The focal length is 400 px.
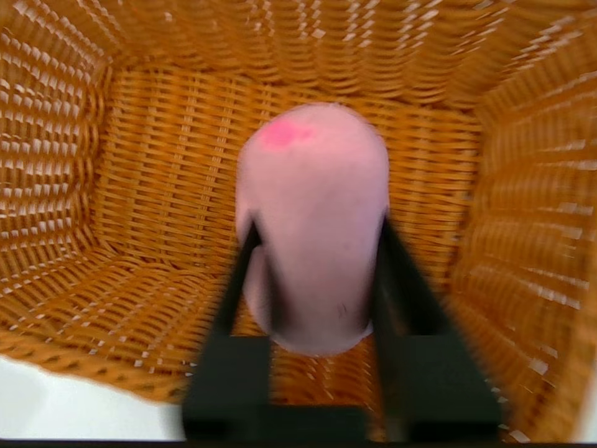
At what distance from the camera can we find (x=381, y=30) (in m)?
0.177

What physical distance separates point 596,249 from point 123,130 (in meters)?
0.243

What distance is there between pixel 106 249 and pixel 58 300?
54 millimetres

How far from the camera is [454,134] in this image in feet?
0.731

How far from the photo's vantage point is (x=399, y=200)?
22.8 cm

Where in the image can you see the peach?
[314,205]

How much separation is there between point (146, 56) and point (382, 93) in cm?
14.0

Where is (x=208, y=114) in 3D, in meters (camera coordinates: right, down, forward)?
(-0.054, -0.066, 0.239)

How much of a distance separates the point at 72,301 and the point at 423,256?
0.188m

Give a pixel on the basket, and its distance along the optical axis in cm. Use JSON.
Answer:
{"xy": [66, 205], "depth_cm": 23.2}

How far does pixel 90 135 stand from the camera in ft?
0.785

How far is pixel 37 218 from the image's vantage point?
8.47 inches

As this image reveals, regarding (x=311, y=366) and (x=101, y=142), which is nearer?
(x=311, y=366)

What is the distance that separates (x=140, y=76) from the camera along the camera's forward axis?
0.243 m

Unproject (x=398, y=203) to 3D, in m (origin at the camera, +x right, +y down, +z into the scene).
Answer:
(0.056, -0.011, 0.227)

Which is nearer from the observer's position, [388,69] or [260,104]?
[388,69]

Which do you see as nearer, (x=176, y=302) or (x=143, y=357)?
(x=143, y=357)

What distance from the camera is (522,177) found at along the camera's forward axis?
0.190m

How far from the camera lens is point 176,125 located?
0.241 metres
